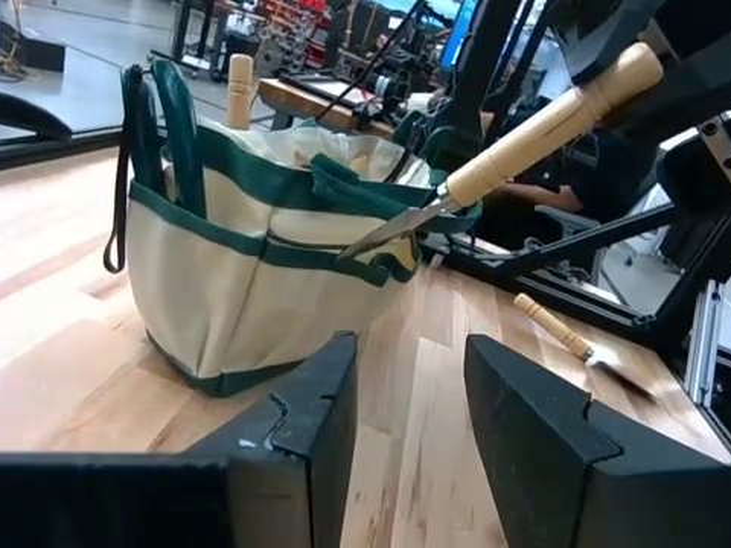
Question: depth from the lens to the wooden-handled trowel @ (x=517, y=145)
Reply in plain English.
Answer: Looking through the camera, the wooden-handled trowel @ (x=517, y=145) is about 209 millimeters away.

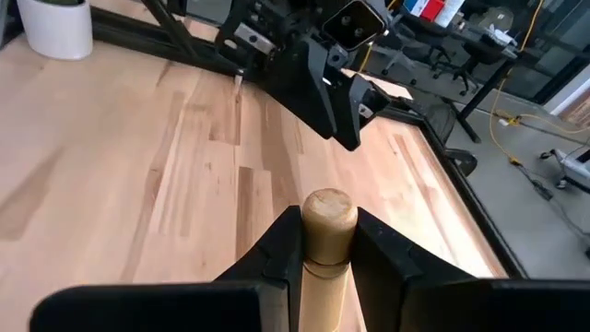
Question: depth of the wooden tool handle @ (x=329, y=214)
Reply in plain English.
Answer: Looking through the camera, the wooden tool handle @ (x=329, y=214) is about 85 millimeters away.

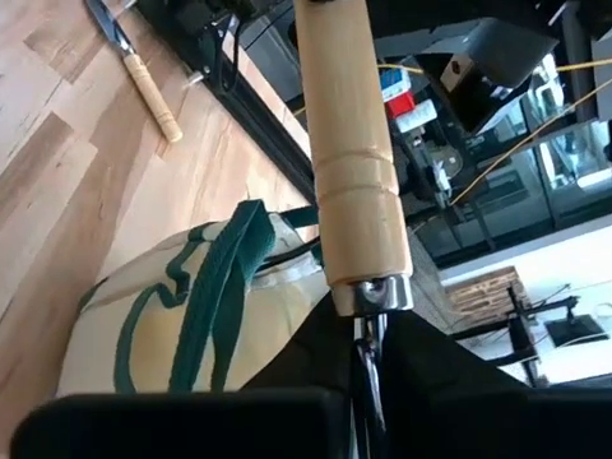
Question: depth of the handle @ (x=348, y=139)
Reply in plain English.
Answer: Looking through the camera, the handle @ (x=348, y=139) is about 88 millimeters away.

